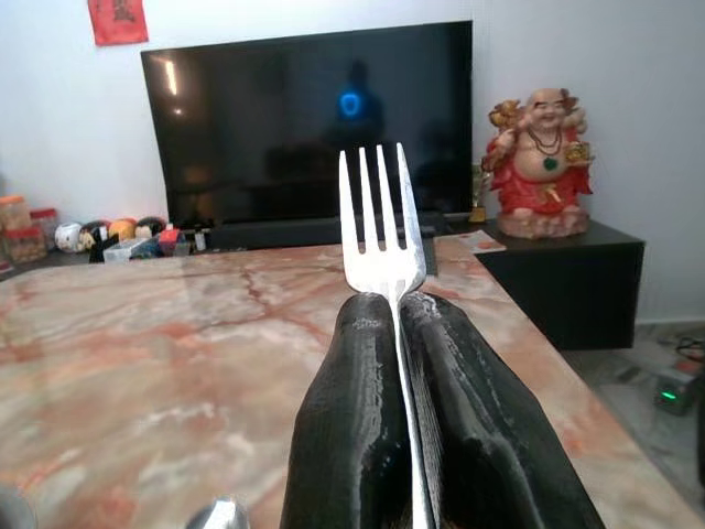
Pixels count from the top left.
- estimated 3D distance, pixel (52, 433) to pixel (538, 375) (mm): 408
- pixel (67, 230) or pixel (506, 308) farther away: pixel (67, 230)
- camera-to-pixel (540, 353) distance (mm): 414
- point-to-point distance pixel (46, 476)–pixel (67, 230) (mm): 1626
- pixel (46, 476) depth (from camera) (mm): 311
